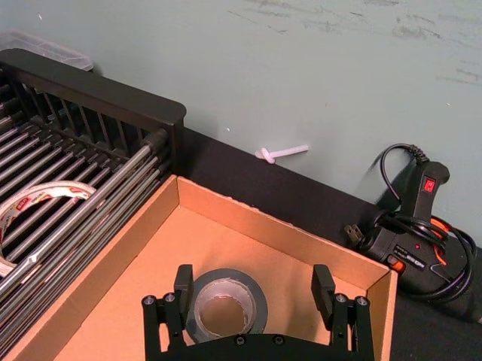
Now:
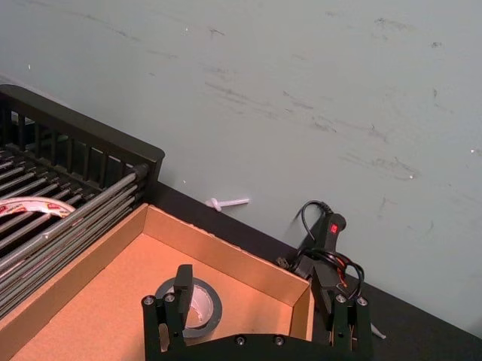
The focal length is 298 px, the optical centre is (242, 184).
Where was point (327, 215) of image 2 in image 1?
[420, 164]
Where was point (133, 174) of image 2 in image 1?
[147, 147]
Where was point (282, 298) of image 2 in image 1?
[351, 280]
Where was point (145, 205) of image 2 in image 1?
[173, 178]
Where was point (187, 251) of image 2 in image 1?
[231, 225]
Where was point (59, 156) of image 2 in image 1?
[81, 125]
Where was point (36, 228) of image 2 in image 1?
[62, 217]
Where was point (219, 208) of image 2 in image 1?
[271, 160]
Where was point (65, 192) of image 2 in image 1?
[92, 166]
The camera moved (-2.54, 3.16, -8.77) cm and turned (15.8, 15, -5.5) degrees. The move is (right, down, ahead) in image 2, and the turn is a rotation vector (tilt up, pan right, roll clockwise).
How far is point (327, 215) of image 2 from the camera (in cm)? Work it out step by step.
Match in image 1: (420, 164)
Lens distortion: small
Corrected for the turn = (420, 164) rotated by (-15.8, -15, 5.5) degrees = (327, 257)
Parallax in y = 257 − 215 = 42 px
Pixels from centre = 257 − 184 = 73 px
Depth = (focal length × move down − pixels from centre × move ahead) / parallax = (298 × 3.16 − 73 × (-8.77)) / 42 = (941.68 − (-640.21)) / 42 = 1581.89 / 42 = 37.7 cm
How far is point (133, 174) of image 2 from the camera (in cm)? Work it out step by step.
Match in image 1: (147, 147)
Lens distortion: small
Corrected for the turn = (147, 147) rotated by (-15.8, -15, 5.5) degrees = (51, 216)
Parallax in x = 51 − 133 = -82 px
Pixels from centre = 51 − 242 = -191 px
Depth = (focal length × move right − pixels from centre × move ahead) / parallax = (298 × (-2.54) − (-191) × (-8.77)) / (-82) = (-756.92 − 1675.07) / (-82) = -2431.99 / (-82) = 29.7 cm
